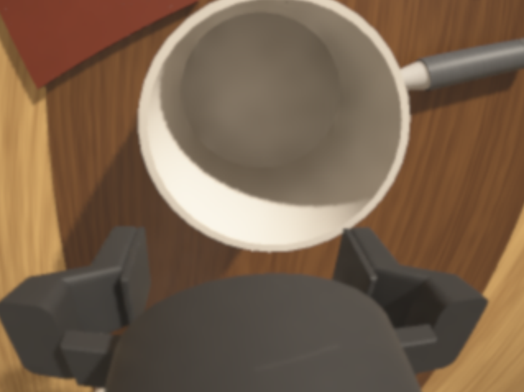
[INFO] the marker at pixel 470,64 distance to camera (inches): 6.8
[INFO] range to the surface at 95,171 (inches): 8.0
[INFO] the surface at 95,171 ↔ the mug at pixel 273,112 distance (inches): 4.4
[INFO] the surface at 61,250 depth estimate (inches): 9.0
